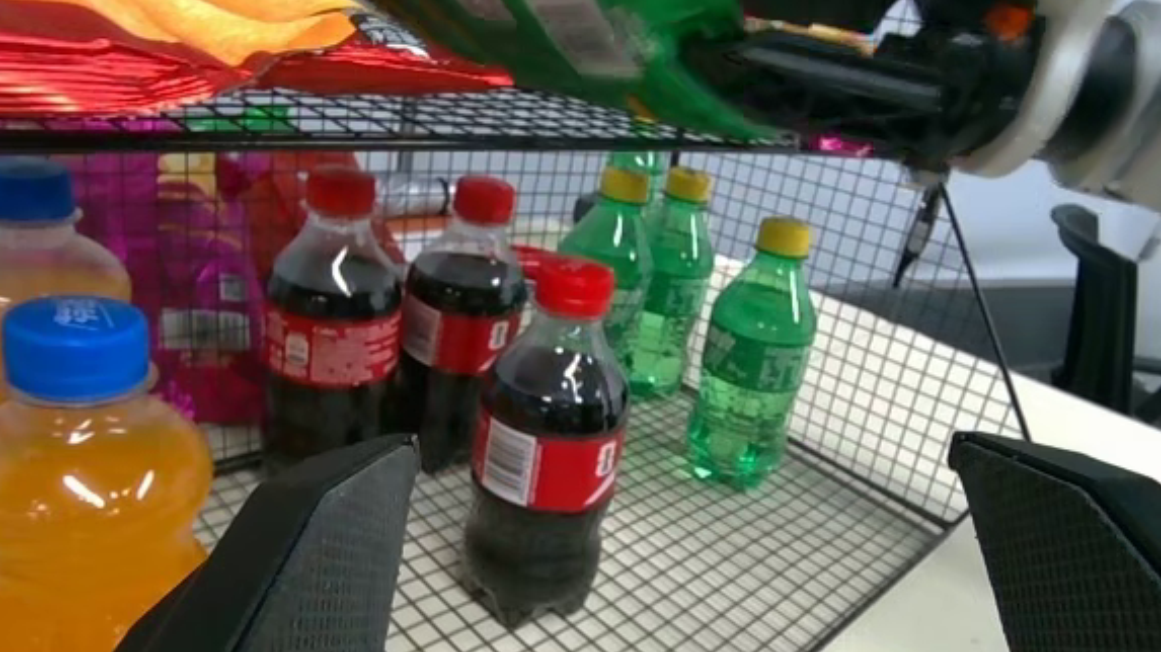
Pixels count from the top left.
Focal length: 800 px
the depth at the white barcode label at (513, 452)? 30.4 cm
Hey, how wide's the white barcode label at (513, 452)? 2.0 cm
